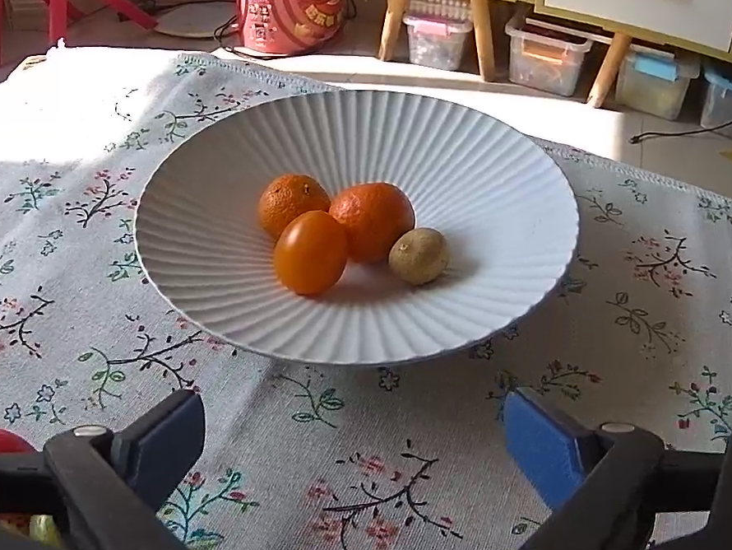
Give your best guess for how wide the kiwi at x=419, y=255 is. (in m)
0.025 meters

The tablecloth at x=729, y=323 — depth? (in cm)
27.9 centimeters

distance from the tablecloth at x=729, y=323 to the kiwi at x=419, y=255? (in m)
0.174 meters

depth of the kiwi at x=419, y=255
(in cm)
26.7 centimeters

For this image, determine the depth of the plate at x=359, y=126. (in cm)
35.5 centimeters

